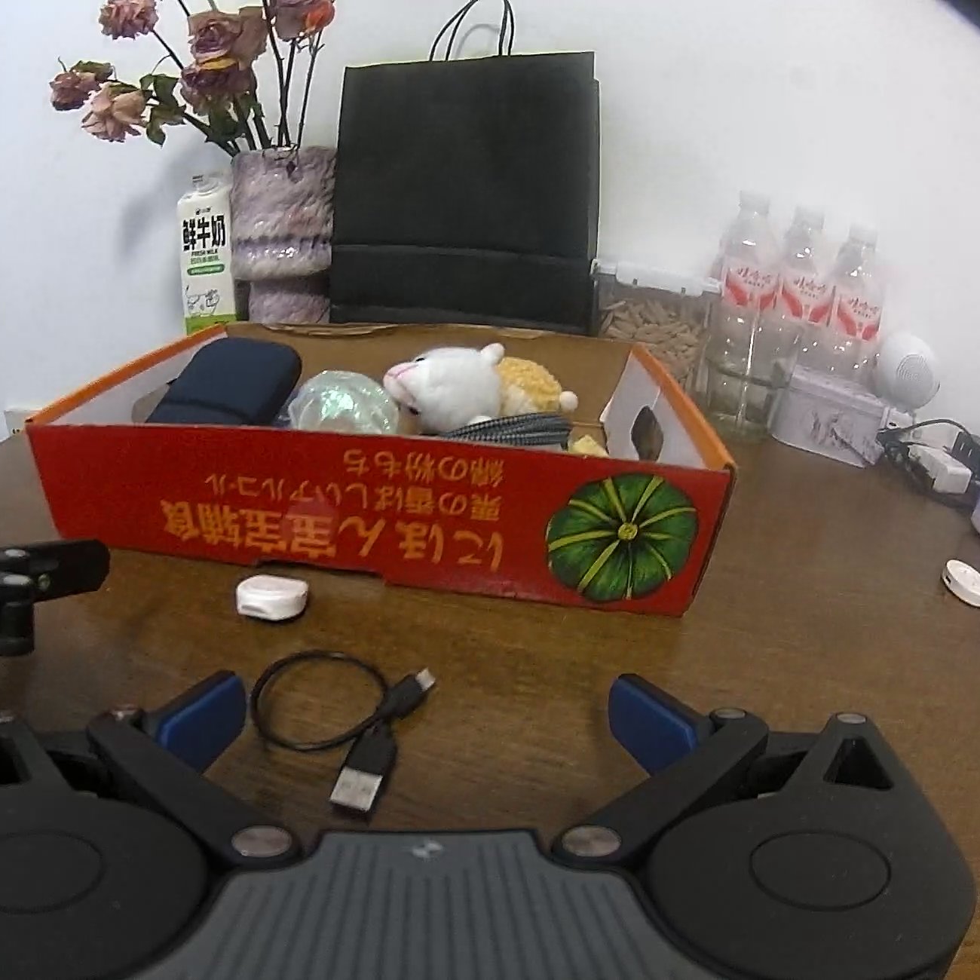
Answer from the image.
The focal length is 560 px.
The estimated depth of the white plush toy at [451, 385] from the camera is 27.8 cm.
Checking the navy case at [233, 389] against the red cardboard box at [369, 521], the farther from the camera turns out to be the navy case.
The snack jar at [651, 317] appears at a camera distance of 43.5 cm.
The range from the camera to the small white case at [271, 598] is 21.1 cm.
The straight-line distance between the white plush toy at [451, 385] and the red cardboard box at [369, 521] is 9.9 cm.
